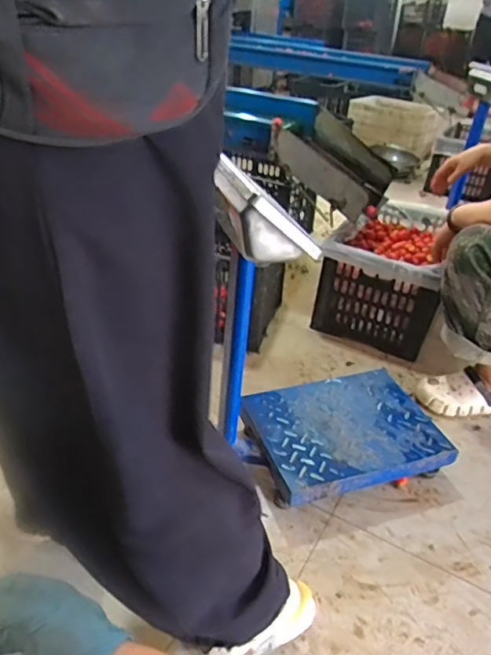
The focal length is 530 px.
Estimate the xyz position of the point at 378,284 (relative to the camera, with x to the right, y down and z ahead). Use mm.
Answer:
(369, -117, 1507)

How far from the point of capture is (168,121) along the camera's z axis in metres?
0.392

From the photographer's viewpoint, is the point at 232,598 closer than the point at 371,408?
Yes

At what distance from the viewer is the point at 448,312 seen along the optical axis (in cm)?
129.1

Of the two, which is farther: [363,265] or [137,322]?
[363,265]

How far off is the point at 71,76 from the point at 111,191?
106 mm

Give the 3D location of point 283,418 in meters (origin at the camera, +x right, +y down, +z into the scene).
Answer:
(0.083, 0.205, 1.179)

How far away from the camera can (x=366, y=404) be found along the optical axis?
4.084ft

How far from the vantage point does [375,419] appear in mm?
1210

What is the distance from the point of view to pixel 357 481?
1.071 m

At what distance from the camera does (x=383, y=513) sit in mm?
1106

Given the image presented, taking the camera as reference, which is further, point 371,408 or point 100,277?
point 371,408

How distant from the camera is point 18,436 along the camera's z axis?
541mm

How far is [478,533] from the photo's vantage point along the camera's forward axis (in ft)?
3.574

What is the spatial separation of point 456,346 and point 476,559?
50.4 centimetres

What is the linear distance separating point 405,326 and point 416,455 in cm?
50.5

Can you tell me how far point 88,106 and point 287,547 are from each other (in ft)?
2.885

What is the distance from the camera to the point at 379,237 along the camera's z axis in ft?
5.747

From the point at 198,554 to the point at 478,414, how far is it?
999 millimetres

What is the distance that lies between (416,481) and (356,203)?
2.512 feet

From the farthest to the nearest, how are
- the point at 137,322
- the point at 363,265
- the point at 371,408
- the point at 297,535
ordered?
the point at 363,265, the point at 371,408, the point at 297,535, the point at 137,322

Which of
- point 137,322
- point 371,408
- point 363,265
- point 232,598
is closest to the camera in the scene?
point 137,322

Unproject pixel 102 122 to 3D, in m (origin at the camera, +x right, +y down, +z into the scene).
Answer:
(-0.098, -0.139, 0.366)
